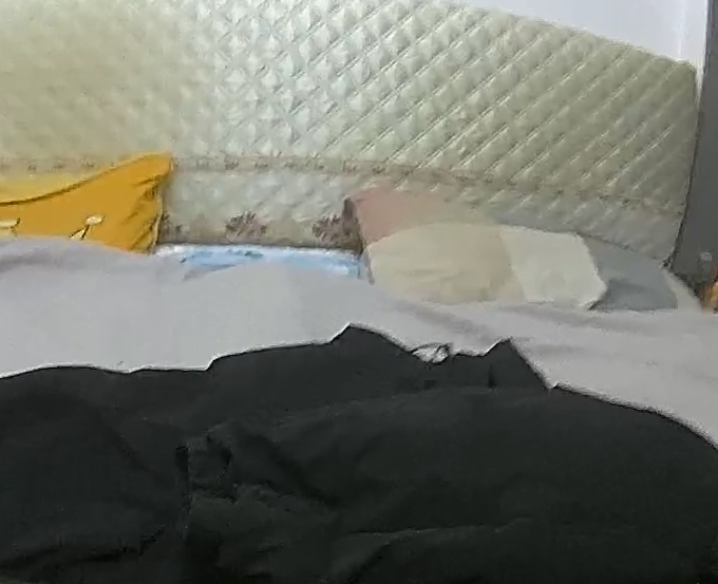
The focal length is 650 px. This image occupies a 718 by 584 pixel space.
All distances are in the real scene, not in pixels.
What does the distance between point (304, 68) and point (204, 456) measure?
0.95 metres

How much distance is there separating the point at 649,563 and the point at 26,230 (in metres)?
0.99

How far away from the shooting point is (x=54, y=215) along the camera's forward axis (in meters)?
1.00

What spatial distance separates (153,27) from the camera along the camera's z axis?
1.10m

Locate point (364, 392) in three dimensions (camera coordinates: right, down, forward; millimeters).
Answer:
(5, 85, 550)

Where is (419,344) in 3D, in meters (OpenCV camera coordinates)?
(0.071, 0.059, 0.755)

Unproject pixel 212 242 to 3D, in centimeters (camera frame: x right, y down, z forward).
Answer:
(-27.5, -9.8, 122.7)

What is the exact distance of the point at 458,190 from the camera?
127.1 centimetres

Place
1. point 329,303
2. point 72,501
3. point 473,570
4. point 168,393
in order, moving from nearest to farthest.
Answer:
point 473,570 → point 72,501 → point 168,393 → point 329,303

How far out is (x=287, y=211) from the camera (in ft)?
4.05

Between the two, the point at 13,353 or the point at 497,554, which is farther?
the point at 13,353

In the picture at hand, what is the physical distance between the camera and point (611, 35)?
1312 mm

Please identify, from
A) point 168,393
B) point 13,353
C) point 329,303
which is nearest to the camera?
point 168,393

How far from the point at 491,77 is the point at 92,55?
0.75 metres

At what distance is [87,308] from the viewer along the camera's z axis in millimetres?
755

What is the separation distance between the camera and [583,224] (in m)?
1.32

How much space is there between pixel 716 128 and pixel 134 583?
1.51 meters

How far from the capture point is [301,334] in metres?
0.73

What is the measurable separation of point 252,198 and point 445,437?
0.90m

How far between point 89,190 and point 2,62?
34.3cm

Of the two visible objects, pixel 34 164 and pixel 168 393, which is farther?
pixel 34 164

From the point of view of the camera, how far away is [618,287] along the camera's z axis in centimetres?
105.6

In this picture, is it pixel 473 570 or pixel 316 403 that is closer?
pixel 473 570
